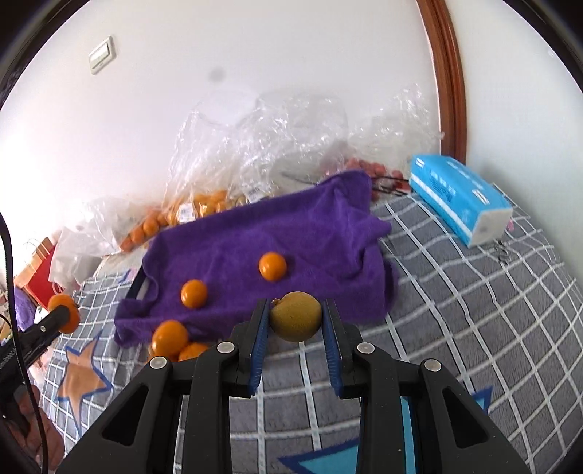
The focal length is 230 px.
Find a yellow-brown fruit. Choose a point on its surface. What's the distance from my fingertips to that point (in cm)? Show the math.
Where the fingertips would meet: pixel (297, 310), depth ≈ 12.9 cm
Yellow-brown fruit: pixel (296, 315), depth ≈ 10.9 cm
Ahead = object depth - fingertip depth = 10.9 - 12.9 = -2.0 cm
Right of the fingertips ≈ -0.1 cm
Down from the fingertips ≈ -0.3 cm
Straight-line distance = √(ahead² + right² + down²) = √((-2.0)² + (-0.1)² + (-0.3)²) = 2.0 cm
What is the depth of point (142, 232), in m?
0.437
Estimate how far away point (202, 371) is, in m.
0.063
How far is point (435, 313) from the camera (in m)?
0.166
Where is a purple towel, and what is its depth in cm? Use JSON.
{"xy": [277, 240], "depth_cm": 31.2}
